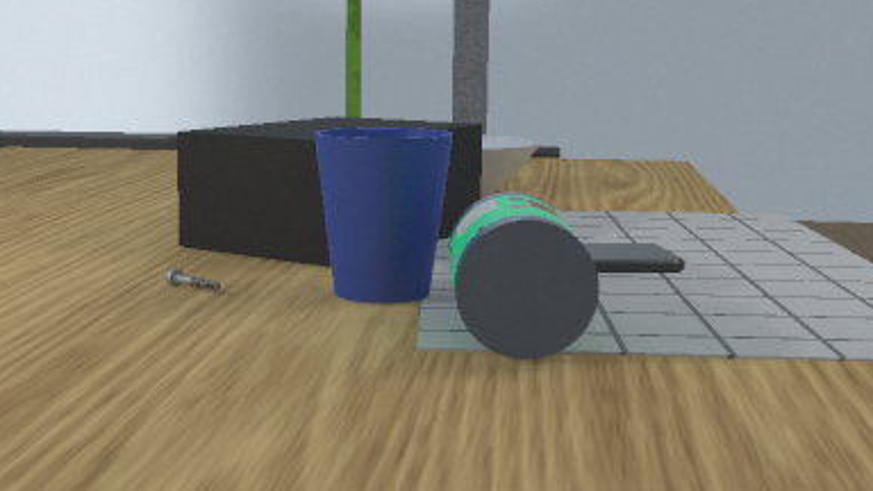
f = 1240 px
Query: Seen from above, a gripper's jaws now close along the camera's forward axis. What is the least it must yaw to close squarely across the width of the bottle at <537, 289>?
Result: 89 deg
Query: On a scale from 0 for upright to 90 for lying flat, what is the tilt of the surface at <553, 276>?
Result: 0 deg
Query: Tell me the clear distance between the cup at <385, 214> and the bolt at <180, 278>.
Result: 6.7 centimetres
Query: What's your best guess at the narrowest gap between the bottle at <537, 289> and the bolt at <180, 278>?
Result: 14.3 centimetres
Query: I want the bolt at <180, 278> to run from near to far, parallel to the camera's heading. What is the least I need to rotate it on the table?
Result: 51 deg
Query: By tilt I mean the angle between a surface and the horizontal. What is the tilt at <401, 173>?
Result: 83 deg
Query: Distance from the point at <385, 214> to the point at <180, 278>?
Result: 14.3 centimetres
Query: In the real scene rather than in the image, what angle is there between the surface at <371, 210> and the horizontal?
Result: 83 deg
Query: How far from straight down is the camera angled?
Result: 80 deg
